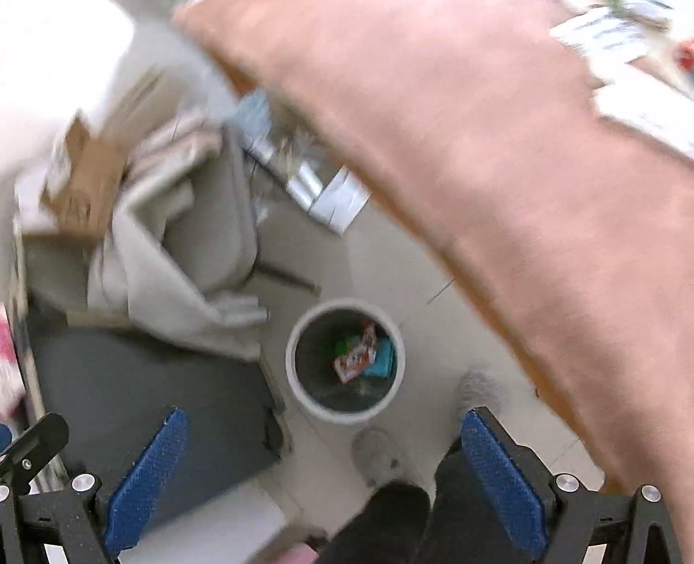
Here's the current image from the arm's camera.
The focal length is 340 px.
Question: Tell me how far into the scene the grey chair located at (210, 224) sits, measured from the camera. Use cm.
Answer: 63.3cm.

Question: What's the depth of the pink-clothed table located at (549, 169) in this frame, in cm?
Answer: 20.9cm.

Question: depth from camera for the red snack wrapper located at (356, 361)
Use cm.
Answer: 81.4cm.

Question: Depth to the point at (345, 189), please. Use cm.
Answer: 102.2cm.

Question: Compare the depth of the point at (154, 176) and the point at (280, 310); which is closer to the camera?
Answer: The point at (154, 176).

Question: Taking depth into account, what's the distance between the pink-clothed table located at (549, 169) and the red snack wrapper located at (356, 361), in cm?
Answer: 67.5cm.

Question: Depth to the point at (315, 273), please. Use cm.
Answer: 103.1cm.

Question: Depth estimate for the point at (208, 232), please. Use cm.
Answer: 63.1cm.

